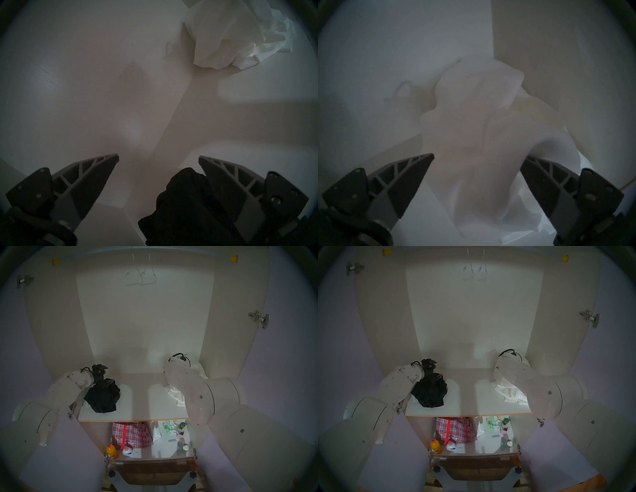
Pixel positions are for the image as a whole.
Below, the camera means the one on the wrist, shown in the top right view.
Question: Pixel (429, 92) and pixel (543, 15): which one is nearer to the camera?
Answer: Should be pixel (543, 15).

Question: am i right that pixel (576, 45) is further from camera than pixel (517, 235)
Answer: No

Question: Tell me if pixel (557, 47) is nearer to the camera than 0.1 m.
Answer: No

